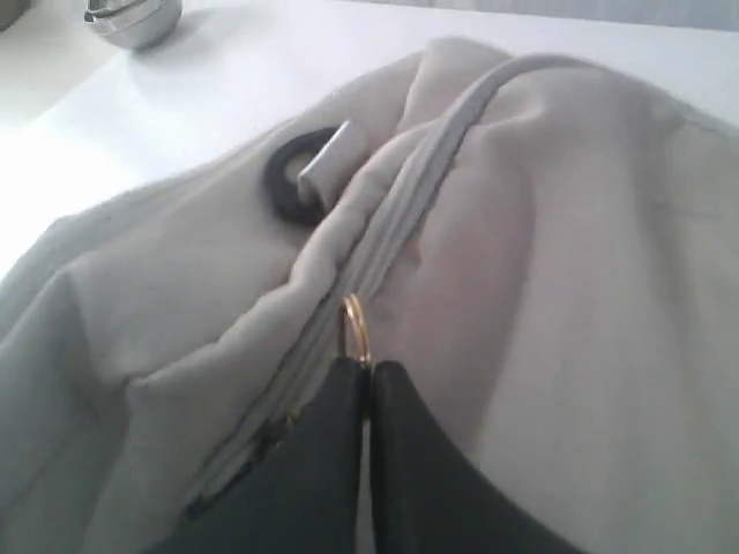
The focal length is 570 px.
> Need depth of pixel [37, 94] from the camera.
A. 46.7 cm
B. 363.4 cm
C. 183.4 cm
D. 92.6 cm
D. 92.6 cm
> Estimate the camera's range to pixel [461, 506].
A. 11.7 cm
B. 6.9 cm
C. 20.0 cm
B. 6.9 cm
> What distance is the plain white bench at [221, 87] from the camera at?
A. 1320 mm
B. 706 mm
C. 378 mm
B. 706 mm
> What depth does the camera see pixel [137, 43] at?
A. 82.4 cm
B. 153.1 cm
A. 82.4 cm
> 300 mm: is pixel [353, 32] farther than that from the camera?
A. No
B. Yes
B. Yes
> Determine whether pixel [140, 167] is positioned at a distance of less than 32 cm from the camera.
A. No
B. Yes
A. No
